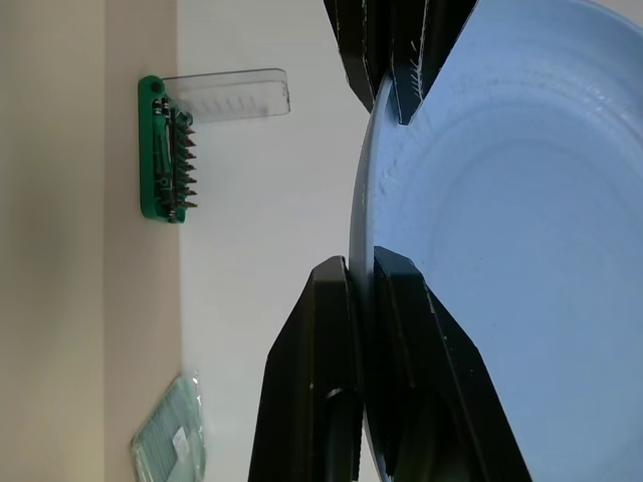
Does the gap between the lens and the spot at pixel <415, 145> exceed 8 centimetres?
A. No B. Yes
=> B
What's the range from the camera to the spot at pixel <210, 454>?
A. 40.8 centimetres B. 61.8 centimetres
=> B
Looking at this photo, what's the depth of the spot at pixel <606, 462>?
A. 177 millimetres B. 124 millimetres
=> B
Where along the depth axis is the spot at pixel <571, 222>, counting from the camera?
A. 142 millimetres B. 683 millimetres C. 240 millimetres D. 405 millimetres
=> A
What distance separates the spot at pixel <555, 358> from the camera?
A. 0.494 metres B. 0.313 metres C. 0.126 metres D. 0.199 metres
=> C
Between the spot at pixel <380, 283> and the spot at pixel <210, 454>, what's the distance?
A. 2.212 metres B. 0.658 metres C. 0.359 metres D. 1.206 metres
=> B
